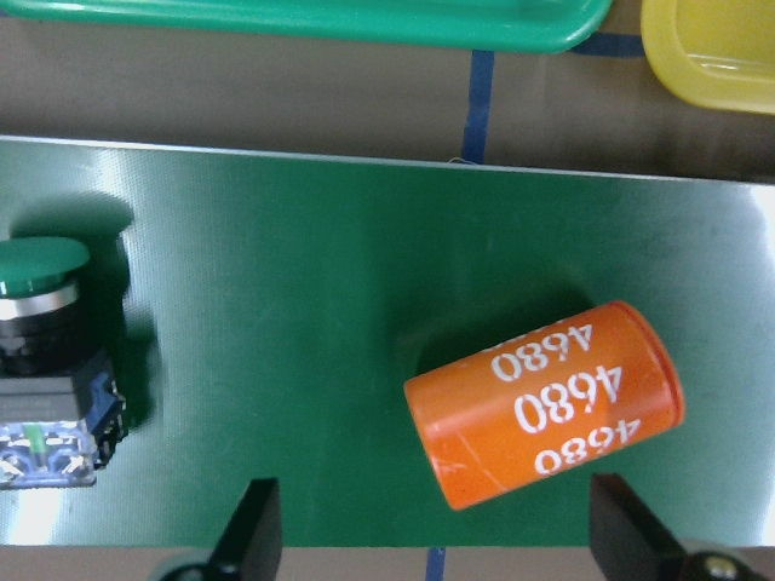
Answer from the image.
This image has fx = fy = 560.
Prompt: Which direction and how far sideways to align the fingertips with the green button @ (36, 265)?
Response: left: 11.8 cm

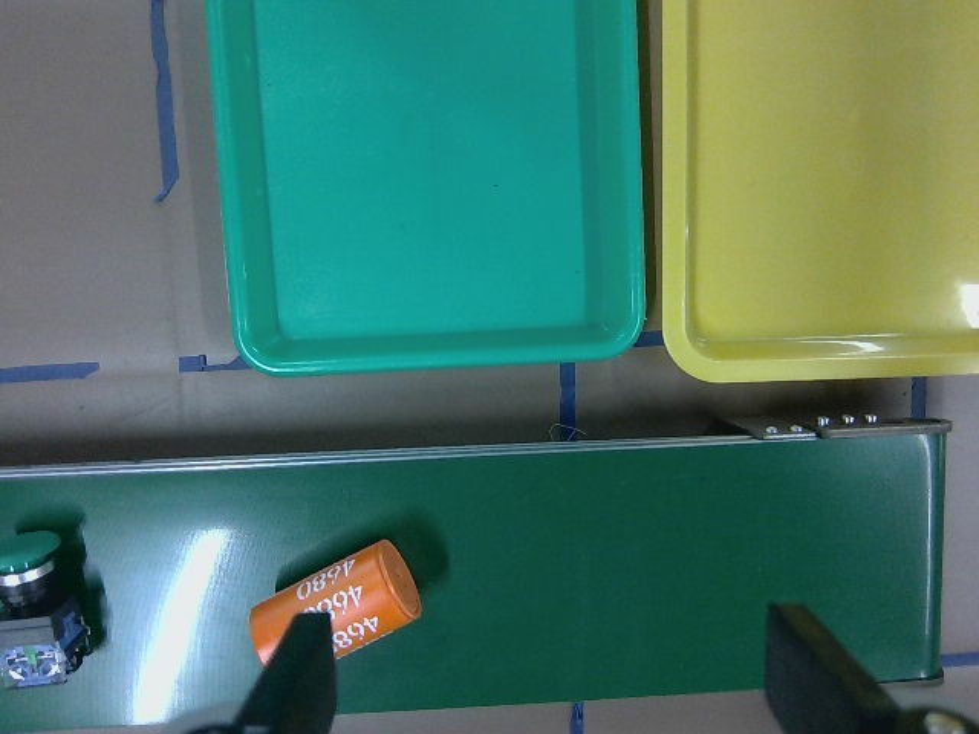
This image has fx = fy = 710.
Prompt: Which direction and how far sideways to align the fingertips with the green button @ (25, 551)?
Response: left: 26.7 cm

